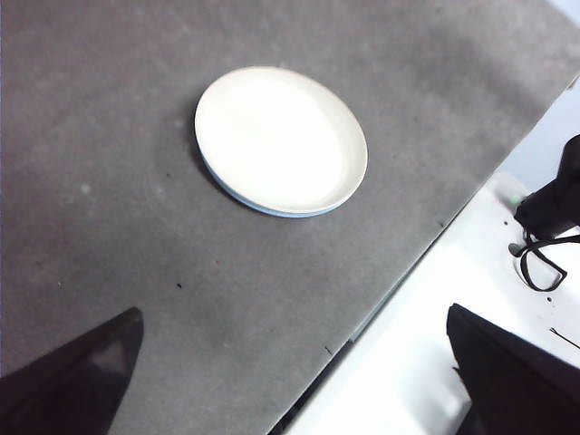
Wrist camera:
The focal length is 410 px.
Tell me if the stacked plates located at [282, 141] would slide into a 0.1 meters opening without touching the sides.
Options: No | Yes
No
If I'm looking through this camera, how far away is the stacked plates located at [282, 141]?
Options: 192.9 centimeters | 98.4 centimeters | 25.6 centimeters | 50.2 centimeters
50.2 centimeters
